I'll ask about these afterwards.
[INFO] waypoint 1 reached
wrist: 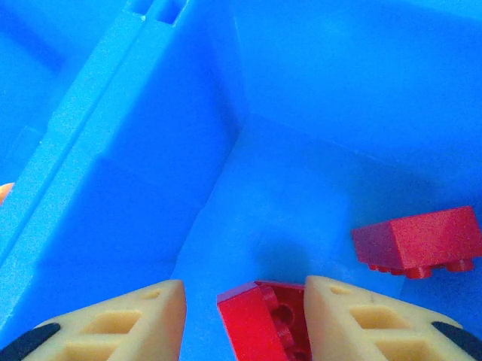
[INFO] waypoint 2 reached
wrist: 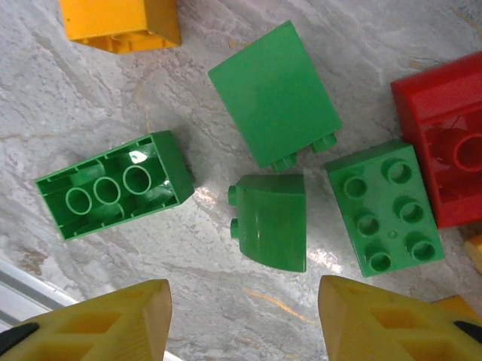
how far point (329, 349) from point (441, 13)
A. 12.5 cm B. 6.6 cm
A.
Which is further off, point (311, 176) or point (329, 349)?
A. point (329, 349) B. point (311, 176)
B.
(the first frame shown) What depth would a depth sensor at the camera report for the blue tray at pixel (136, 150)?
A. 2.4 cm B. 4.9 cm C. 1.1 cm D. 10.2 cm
D.
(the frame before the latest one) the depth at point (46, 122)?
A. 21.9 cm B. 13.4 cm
A.
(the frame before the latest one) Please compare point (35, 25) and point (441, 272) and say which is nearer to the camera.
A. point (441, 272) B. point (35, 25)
A.
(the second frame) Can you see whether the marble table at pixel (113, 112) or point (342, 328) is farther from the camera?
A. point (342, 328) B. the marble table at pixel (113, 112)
B.
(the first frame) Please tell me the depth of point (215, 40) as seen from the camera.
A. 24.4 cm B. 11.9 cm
B.
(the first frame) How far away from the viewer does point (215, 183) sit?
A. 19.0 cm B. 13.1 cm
A.
